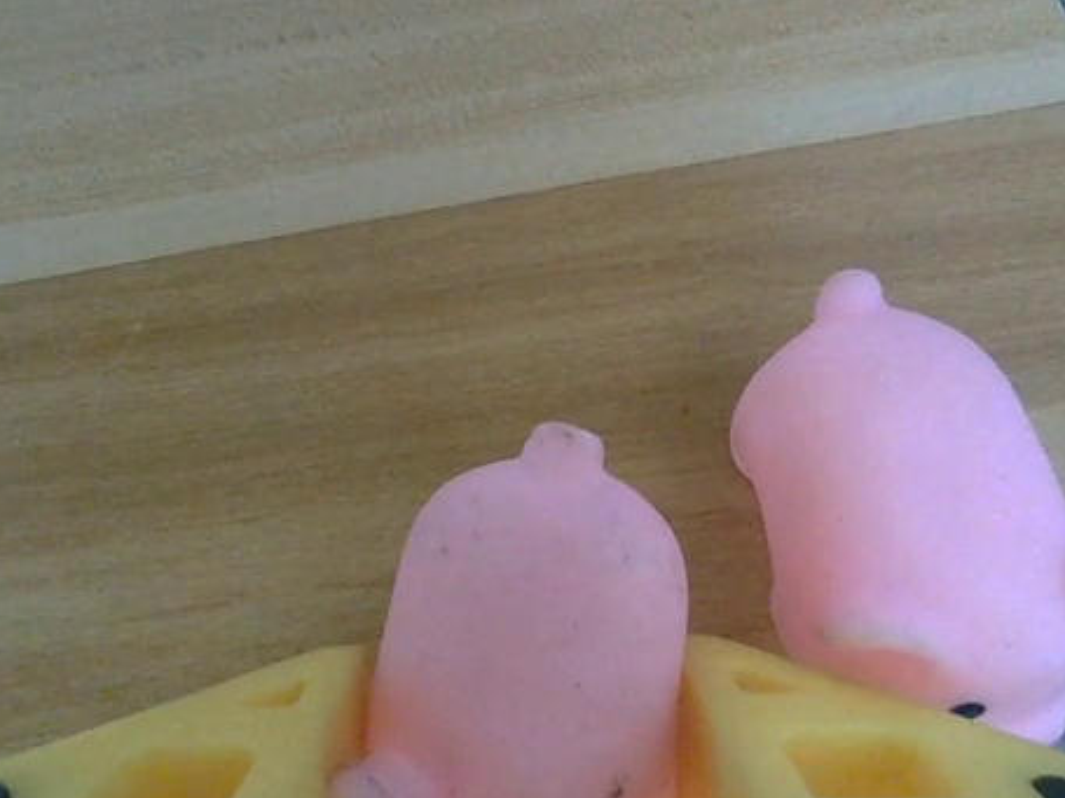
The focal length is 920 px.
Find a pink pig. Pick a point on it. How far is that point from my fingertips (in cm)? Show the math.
Where the fingertips would meet: pixel (519, 681), depth ≈ 9.3 cm
Pink pig: pixel (513, 773), depth ≈ 7.7 cm
Forward = object depth - fingertip depth = 7.7 - 9.3 = -1.6 cm
Right of the fingertips ≈ -0.1 cm
Down from the fingertips ≈ 0.2 cm
Total distance = √(forward² + right² + down²) = √((-1.6)² + (-0.1)² + 0.2²) = 1.6 cm
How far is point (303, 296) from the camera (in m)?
0.124
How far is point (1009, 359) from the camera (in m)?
0.117
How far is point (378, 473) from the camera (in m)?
0.115
